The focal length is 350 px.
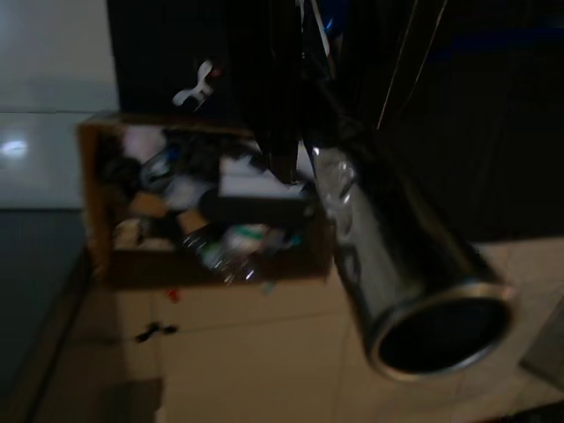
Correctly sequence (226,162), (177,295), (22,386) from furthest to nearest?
(177,295) → (226,162) → (22,386)

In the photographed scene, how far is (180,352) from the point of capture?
83.1 cm

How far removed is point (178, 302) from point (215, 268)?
0.246 m

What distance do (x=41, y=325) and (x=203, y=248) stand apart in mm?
263

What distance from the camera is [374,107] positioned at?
0.259 ft

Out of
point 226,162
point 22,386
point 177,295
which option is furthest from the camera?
point 177,295

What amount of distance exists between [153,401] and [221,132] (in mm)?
636

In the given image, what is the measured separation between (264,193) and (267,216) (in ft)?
0.131

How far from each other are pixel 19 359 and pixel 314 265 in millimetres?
474

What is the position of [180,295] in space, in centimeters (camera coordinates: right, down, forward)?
(-21.8, 17.2, 76.7)

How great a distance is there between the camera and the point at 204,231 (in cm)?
59.5

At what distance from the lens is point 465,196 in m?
0.871

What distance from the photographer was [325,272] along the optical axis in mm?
654

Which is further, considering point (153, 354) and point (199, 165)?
point (153, 354)

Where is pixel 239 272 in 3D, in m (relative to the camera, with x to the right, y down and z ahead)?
(-0.068, 0.093, 0.590)

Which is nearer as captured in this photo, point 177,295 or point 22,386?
point 22,386

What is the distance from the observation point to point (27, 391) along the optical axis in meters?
0.308

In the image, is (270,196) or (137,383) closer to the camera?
(270,196)

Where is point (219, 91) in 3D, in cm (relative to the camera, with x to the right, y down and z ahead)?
(-10.5, -22.1, 61.4)

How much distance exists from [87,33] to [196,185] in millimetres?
285

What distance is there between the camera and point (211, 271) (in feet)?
2.020

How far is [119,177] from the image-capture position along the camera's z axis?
538 millimetres

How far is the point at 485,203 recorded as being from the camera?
0.902 metres
